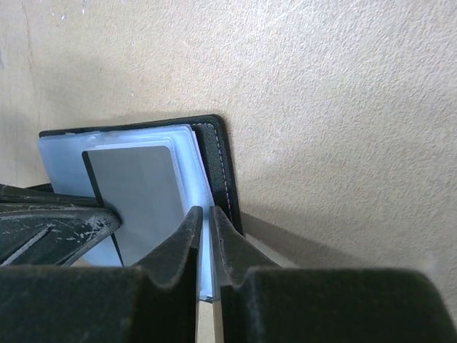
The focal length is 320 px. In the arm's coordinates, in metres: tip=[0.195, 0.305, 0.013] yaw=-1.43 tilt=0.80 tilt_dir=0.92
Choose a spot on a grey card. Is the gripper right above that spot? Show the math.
Grey card: at (132, 174)
Where the gripper would land: (214, 207)
Error right in the picture ≈ -0.044 m
Error up in the picture ≈ 0.011 m
Picture right, in the arm's axes = (cos(yaw), sin(yaw)) = (cos(-1.43), sin(-1.43)) = (0.140, -0.990)
Picture up, in the arm's axes = (-sin(yaw), cos(yaw)) = (0.990, 0.140)
Move = error right × picture right + error up × picture up = -0.044 × (0.140, -0.990) + 0.011 × (0.990, 0.140) = (0.005, 0.045) m
Target = tip + move = (0.195, 0.305) + (0.005, 0.045) = (0.200, 0.350) m
Distance to move = √(0.005² + 0.045²) = 0.045 m
Lined up (within 0.02 m)? 0.045 ≥ 0.02, so no
